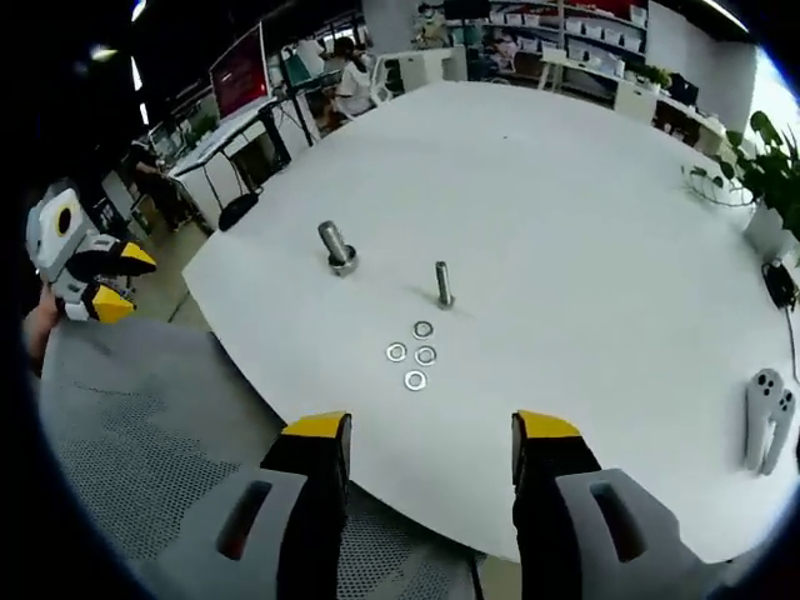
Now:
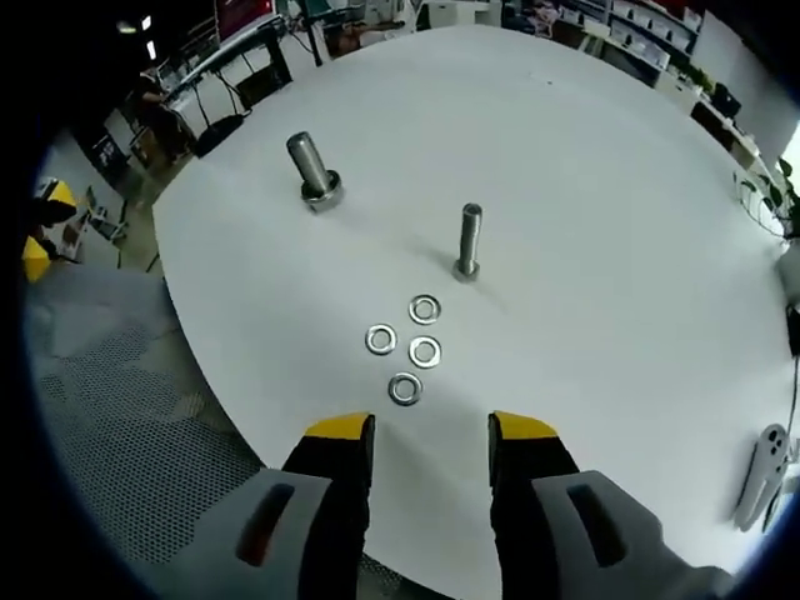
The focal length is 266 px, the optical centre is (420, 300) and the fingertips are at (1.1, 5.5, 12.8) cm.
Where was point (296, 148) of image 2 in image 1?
[325, 233]
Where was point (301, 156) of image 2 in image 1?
[329, 239]
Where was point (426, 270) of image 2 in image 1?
[421, 305]
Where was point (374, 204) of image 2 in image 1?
[381, 263]
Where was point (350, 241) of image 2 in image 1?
[368, 293]
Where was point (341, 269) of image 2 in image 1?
[364, 312]
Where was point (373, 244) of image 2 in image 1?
[383, 293]
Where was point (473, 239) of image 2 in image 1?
[445, 282]
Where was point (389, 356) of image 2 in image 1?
[402, 362]
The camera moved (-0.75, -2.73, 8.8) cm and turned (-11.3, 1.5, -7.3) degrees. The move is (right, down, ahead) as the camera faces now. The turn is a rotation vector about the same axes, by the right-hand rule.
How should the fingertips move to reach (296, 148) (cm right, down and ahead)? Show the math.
Same point in image 1: (325, 233)
Lens distortion: too large to triangulate
Depth by eye ≈ 14.6 cm
Right of the camera ≈ -8.5 cm
Down from the camera ≈ -10.5 cm
From the fingertips = (right, down, depth) − fingertips = (-8.5, -10.5, 14.6) − (1.1, 5.5, 12.8) = (-9.6, -16.0, 1.8) cm
Would closing now pinch that exact spot? no
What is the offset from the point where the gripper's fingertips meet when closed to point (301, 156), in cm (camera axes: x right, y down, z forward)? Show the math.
Same point in image 1: (329, 239)
Lens distortion: too large to triangulate
Depth by eye ≈ 15.4 cm
Right of the camera ≈ -8.4 cm
Down from the camera ≈ -10.2 cm
From the fingertips = (right, down, depth) − fingertips = (-8.4, -10.2, 15.4) − (1.1, 5.5, 12.8) = (-9.5, -15.7, 2.6) cm
Would closing now pinch that exact spot? no
